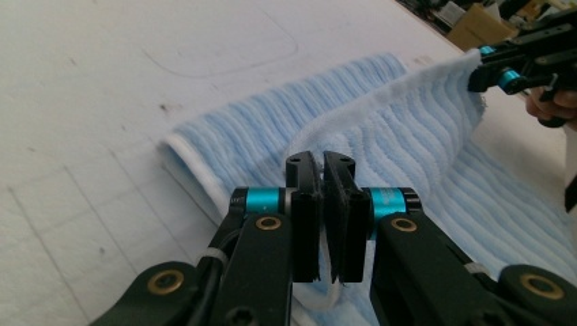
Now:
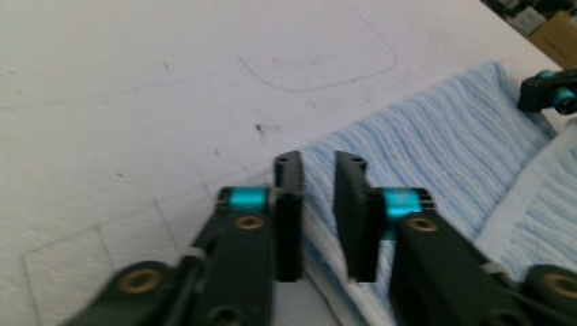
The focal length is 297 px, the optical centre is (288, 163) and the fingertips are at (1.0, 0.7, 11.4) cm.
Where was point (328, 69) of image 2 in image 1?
[231, 58]
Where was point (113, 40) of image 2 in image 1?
[19, 42]
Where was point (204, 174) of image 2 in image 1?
[112, 145]
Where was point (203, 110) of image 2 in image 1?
[110, 96]
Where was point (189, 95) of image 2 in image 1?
[97, 85]
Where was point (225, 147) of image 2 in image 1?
[131, 123]
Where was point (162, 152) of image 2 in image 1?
[71, 130]
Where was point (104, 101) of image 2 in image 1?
[12, 92]
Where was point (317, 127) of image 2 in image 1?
[218, 103]
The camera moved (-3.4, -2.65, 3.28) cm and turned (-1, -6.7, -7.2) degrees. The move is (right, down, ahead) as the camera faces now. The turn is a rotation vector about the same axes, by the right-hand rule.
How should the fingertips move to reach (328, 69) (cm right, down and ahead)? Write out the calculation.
In image 1: (231, 58)
Lens distortion: small
Corrected for the turn = (231, 58) rotated by (1, 6.7, 7.2) degrees = (280, 49)
Disparity in x = 280 − 328 = -48 px
Pixels from centre = 280 − 288 = -8 px
Depth = (focal length × move right − pixels from centre × move ahead) ÷ disparity = (297 × (-3.4) − (-8) × 3.28) ÷ (-48) = (-1009.8 − (-26.24)) ÷ (-48) = -983.56 ÷ (-48) = 20.5 cm
Right of the camera = (x − centre x) × depth ÷ focal length = (328 − 288) × 20.5 ÷ 297 = 2.8 cm
Down from the camera = (y − centre y) × depth ÷ focal length = (69 − 163) × 20.5 ÷ 297 = -6.5 cm
Offset = (right, down, depth) − fingertips = (2.8, -6.5, 20.5) − (1.0, 0.7, 11.4) = (1.8, -7.2, 9.1) cm
Between the fingers? no
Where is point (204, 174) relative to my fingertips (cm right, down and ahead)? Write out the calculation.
In image 1: (112, 145)
Lens distortion: small
Corrected for the turn = (112, 145) rotated by (1, 6.7, 7.2) degrees = (159, 122)
Disparity in y = 122 − 174 = -52 px
Pixels from centre = 122 − 163 = -41 px
Depth = (focal length × move down − pixels from centre × move ahead) ÷ disparity = (297 × (-2.65) − (-41) × 3.28) ÷ (-52) = (-787.05 − (-134.48)) ÷ (-52) = -652.57 ÷ (-52) = 12.5 cm
Right of the camera = (x − centre x) × depth ÷ focal length = (204 − 288) × 12.5 ÷ 297 = -3.5 cm
Down from the camera = (y − centre y) × depth ÷ focal length = (174 − 163) × 12.5 ÷ 297 = 0.5 cm
Offset = (right, down, depth) − fingertips = (-3.5, 0.5, 12.5) − (1.0, 0.7, 11.4) = (-4.5, -0.2, 1.1) cm
Between the fingers? maybe
